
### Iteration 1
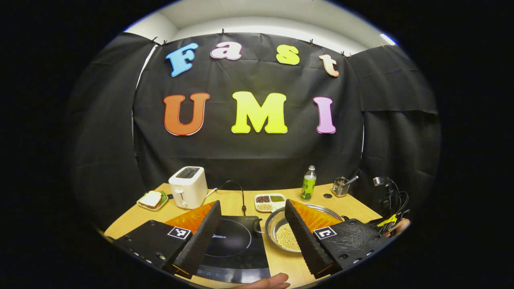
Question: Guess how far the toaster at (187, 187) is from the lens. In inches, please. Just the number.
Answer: 16.3

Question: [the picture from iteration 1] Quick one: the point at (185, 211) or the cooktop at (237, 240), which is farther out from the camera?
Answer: point at (185, 211)


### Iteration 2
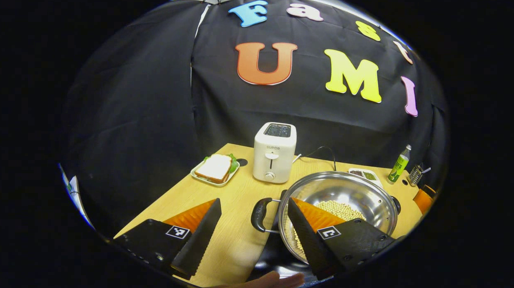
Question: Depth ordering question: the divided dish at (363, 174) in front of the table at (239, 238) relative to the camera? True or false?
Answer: False

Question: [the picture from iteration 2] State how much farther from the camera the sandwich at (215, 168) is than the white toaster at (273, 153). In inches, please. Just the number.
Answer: 2.7

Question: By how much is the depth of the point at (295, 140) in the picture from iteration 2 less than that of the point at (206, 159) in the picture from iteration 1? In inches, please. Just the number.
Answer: 13.5

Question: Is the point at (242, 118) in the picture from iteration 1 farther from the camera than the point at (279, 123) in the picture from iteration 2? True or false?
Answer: True

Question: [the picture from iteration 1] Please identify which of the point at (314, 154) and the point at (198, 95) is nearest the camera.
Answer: point at (198, 95)

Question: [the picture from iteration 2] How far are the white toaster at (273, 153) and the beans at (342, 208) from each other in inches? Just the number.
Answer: 10.3

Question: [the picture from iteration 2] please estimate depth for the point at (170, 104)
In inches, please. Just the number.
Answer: 21.1

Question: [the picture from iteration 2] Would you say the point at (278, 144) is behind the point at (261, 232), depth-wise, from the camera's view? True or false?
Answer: True

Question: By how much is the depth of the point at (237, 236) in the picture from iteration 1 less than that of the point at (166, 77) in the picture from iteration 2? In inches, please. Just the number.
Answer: 7.3

